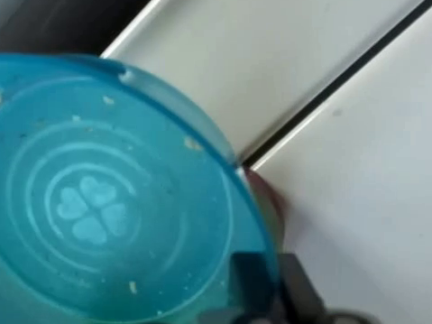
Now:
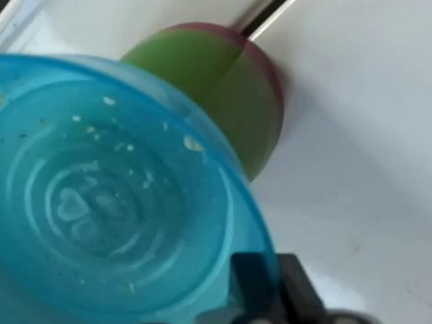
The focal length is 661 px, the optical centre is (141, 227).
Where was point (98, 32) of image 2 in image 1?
hidden
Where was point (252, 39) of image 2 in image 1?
[254, 169]
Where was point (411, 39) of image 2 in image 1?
[395, 171]
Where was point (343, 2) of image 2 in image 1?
[334, 139]
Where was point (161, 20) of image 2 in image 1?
hidden
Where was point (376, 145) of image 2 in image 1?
[367, 261]
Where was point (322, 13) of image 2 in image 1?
[316, 148]
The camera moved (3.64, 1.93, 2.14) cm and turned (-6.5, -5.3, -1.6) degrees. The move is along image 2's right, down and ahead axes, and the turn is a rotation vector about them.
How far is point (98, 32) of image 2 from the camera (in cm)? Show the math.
Same point in image 1: hidden, so can't triangulate
Depth by eye ≈ 30.0 cm
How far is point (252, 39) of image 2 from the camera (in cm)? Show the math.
Same point in image 1: (254, 169)
Lens distortion: small
Corrected for the turn = (254, 169) rotated by (6.5, 5.3, 1.6) degrees = (323, 94)
Shift in x = 323 - 252 = 71 px
Pixels from centre = 323 - 141 = 182 px
Depth = (focal length × move right - pixels from centre × move ahead) / shift = (661 × 3.64 - 182 × 2.14) / 71 = (2406.04 - 389.48) / 71 = 2016.56 / 71 = 28.4 cm
